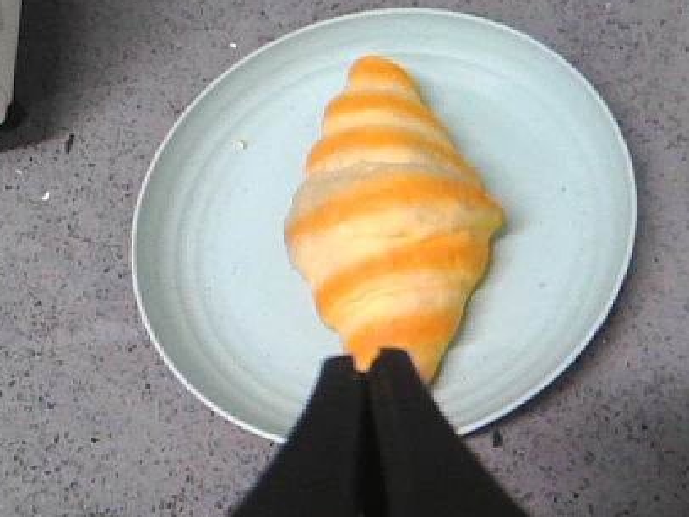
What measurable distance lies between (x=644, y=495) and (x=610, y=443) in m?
0.019

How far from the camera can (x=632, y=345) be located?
306 millimetres

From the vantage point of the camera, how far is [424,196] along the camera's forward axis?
0.295 meters

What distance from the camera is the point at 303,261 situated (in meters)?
0.314

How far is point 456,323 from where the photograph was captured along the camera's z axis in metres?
0.304

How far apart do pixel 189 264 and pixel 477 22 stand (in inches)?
6.42

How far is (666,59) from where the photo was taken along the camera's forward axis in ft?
1.179

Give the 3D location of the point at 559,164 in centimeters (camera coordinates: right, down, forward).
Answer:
(9.0, -3.9, 34.1)

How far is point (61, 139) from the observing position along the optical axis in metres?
0.414

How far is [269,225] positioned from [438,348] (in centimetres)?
10.2

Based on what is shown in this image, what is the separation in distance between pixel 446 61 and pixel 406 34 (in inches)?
0.89

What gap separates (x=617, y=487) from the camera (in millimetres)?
285

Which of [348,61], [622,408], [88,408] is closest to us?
[622,408]

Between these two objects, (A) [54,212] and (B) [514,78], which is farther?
(A) [54,212]

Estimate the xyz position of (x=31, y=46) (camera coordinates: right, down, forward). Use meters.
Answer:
(-0.170, -0.115, 0.450)

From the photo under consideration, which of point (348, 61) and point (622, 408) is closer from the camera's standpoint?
point (622, 408)

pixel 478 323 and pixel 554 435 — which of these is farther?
pixel 478 323

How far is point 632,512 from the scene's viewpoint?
0.281 metres

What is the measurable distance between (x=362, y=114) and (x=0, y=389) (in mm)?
187

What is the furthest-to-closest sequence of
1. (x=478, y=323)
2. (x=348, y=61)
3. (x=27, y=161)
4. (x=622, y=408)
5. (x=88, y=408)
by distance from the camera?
(x=27, y=161) → (x=348, y=61) → (x=88, y=408) → (x=478, y=323) → (x=622, y=408)

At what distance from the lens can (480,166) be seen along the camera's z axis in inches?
13.79

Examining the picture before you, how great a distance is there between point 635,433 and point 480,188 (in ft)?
0.335

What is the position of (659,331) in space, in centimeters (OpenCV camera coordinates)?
(11.6, 2.7, 30.6)
